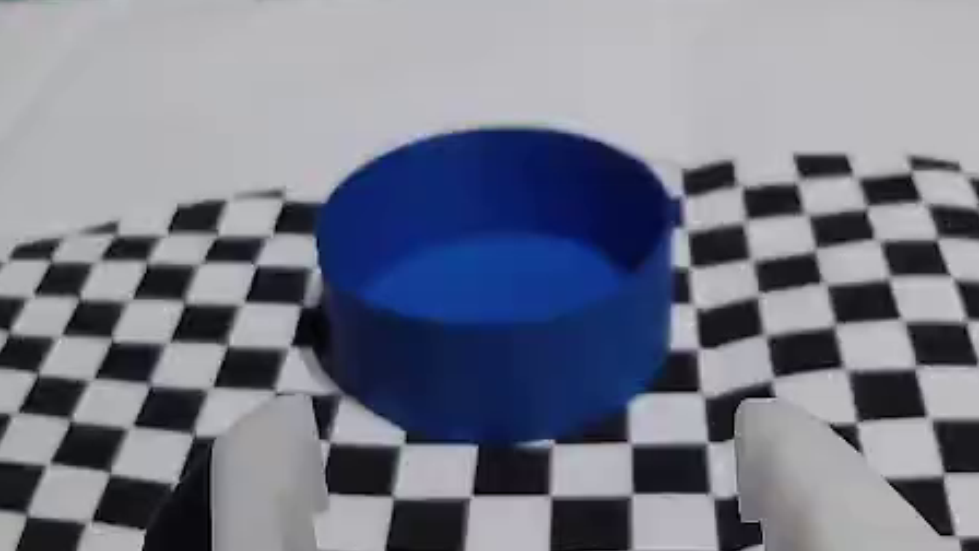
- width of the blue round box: 9.2 cm
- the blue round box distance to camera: 38.1 cm
